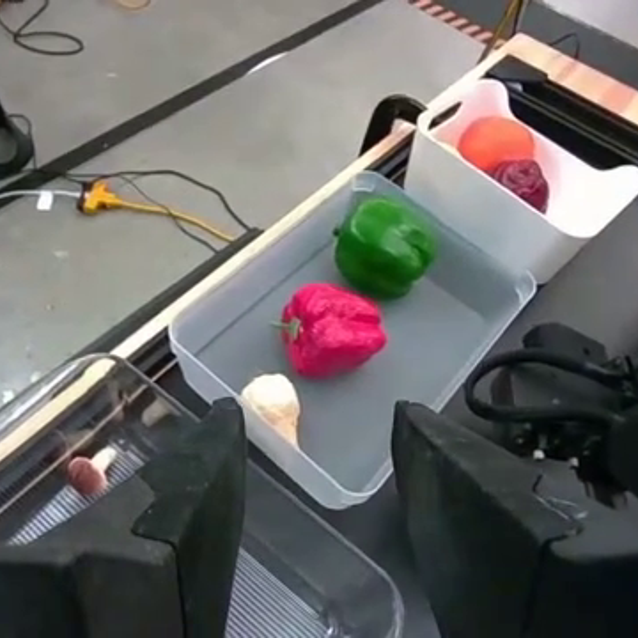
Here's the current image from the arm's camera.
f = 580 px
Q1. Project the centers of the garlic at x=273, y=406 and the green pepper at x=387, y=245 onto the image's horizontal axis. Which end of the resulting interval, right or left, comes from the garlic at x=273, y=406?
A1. left

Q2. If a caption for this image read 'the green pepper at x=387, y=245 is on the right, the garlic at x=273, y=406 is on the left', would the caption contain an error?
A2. no

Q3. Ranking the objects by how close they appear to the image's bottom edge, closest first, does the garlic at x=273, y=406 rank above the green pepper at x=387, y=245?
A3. yes

